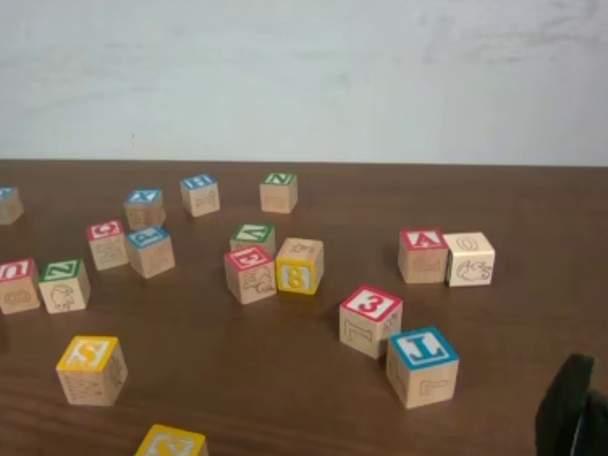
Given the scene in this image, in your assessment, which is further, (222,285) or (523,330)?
(222,285)

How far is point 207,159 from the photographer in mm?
660

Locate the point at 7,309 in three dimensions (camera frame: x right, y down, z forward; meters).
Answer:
(-0.238, 0.066, 0.394)

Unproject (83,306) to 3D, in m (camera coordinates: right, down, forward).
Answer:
(-0.175, 0.062, 0.398)

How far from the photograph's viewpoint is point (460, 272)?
1.333ft

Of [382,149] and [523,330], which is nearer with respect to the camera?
[523,330]

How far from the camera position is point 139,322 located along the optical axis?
1.264ft

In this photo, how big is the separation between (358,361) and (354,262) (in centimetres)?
11.7

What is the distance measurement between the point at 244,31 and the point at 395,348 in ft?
1.334

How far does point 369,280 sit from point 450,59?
275 millimetres

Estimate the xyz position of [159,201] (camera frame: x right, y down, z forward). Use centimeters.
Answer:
(-14.3, -2.6, 50.4)

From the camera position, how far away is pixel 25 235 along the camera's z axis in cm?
50.7

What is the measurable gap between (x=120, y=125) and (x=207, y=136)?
0.118 metres

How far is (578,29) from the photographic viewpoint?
535 millimetres

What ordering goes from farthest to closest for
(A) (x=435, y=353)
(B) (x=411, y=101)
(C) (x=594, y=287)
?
1. (B) (x=411, y=101)
2. (C) (x=594, y=287)
3. (A) (x=435, y=353)

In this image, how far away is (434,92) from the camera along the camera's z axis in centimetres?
58.2

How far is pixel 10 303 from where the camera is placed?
393 mm

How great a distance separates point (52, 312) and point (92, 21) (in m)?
0.370

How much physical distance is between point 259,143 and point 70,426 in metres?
0.415

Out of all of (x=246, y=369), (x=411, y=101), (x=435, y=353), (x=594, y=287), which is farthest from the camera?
(x=411, y=101)

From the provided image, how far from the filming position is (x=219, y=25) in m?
0.575

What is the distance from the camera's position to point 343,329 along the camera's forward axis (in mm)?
356

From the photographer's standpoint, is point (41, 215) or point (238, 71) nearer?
point (41, 215)
